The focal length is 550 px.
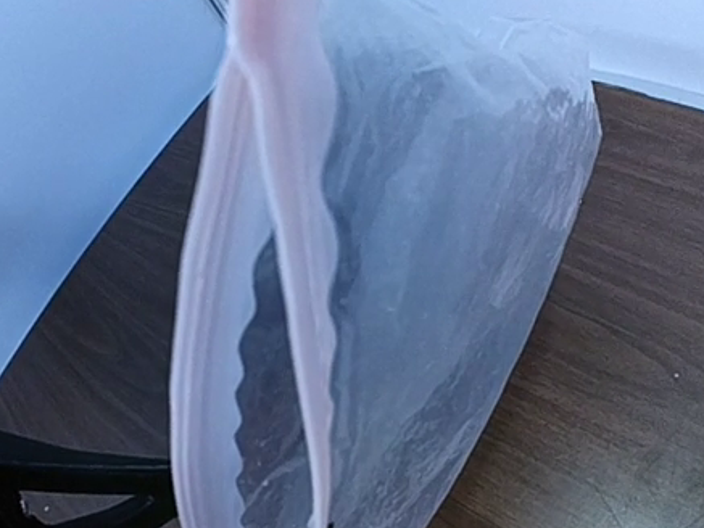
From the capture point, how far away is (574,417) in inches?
12.59

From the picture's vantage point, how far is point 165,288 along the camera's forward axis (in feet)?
1.703

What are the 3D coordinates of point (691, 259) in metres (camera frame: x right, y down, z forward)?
(0.243, -0.003, 0.340)

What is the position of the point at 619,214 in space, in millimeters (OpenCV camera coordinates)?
(203, -37, 380)

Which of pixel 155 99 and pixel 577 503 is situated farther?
pixel 155 99

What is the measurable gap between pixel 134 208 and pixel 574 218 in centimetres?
47.9

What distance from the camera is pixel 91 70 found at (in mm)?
598

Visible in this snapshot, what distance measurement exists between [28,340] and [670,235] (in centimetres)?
66.2

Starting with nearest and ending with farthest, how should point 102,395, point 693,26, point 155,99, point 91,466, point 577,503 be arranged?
point 91,466
point 577,503
point 693,26
point 102,395
point 155,99

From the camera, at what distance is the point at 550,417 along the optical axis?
0.326 m

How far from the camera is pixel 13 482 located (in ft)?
0.398

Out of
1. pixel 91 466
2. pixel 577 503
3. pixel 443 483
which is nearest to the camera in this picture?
pixel 91 466

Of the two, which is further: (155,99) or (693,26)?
(155,99)

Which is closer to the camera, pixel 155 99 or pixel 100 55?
pixel 100 55

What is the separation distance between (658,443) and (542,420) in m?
0.078

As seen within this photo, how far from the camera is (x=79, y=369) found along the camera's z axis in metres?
0.507

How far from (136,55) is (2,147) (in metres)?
0.215

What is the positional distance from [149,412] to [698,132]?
530mm

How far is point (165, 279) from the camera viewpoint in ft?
1.721

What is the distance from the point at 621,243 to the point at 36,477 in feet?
1.249

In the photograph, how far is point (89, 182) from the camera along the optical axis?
2.117ft

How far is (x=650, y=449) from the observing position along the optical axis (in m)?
0.289

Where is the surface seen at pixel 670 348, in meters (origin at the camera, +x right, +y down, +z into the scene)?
(0.211, 0.055, 0.316)
